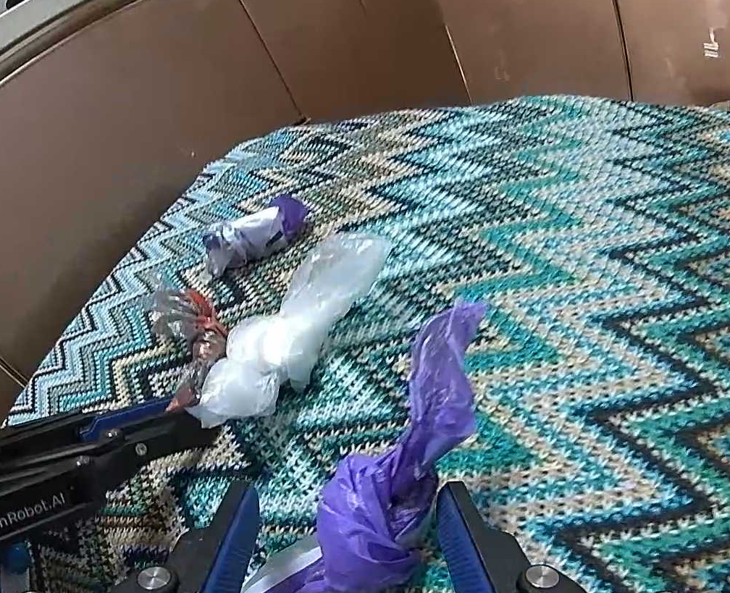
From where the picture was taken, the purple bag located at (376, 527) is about 11cm away.
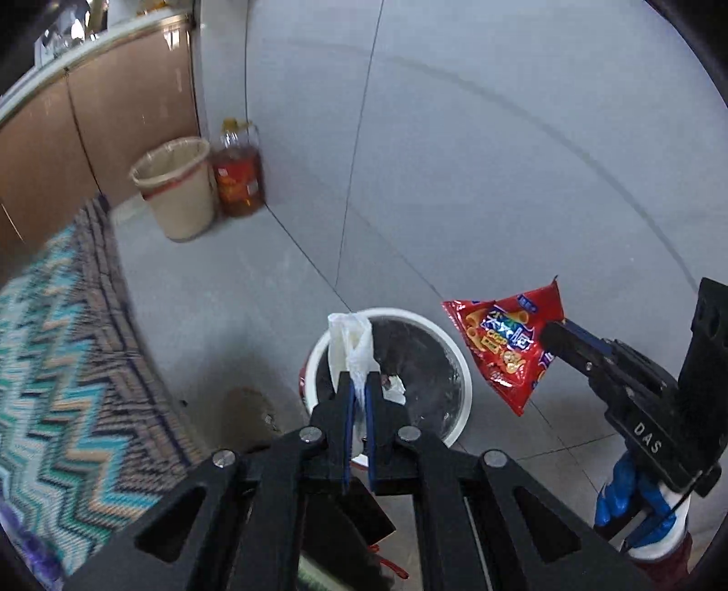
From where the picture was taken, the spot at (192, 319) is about 68cm away.
